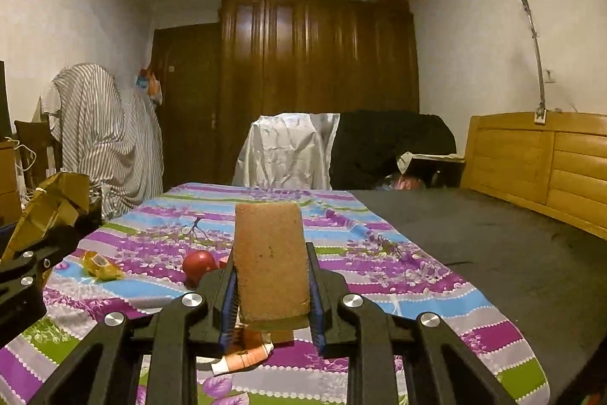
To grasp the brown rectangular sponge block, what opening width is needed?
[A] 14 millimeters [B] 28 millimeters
B
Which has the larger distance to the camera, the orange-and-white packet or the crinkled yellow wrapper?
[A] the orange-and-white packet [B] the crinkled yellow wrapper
B
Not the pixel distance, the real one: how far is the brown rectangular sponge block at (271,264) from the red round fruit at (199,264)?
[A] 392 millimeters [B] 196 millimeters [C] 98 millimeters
A
